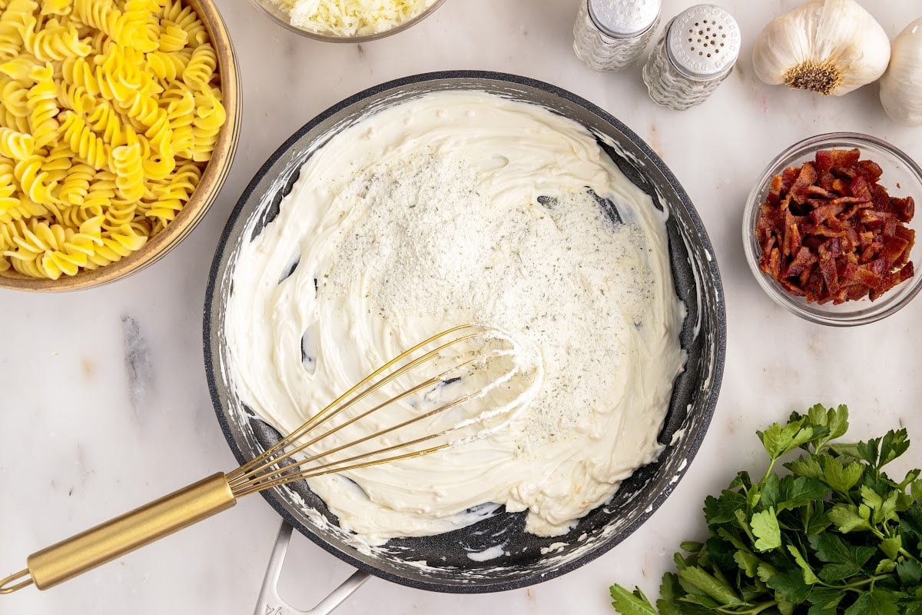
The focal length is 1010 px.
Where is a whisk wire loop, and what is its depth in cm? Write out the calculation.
Pixel: (349, 399)
Opposite edges: (235, 493), (509, 352)
Size in pixels = √((509 - 235)² + (493 - 352)²) = 308 px
Physical size ≈ 16.9 cm
Depth = focal length · physical size / size in pixels = 1010 · 16.9 / 308 = 55.4 cm
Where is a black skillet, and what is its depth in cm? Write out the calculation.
Pixel: (499, 525)
Opposite edges: (341, 104), (599, 554)
Size in pixels = √((599 - 341)² + (554 - 104)²) = 519 px
Physical size ≈ 29.7 cm
Depth = focal length · physical size / size in pixels = 1010 · 29.7 / 519 = 57.8 cm
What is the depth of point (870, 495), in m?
0.549
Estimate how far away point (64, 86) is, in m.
0.516
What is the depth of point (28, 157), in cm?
51.1
